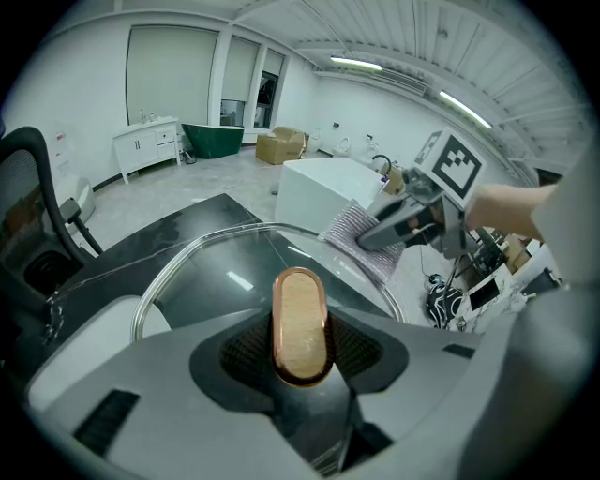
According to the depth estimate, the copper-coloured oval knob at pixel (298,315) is 0.09 m from the camera.
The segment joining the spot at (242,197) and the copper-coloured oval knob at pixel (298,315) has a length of 1.67 m.
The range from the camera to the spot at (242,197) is 1.53 m.
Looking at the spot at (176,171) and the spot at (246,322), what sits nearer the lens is the spot at (246,322).
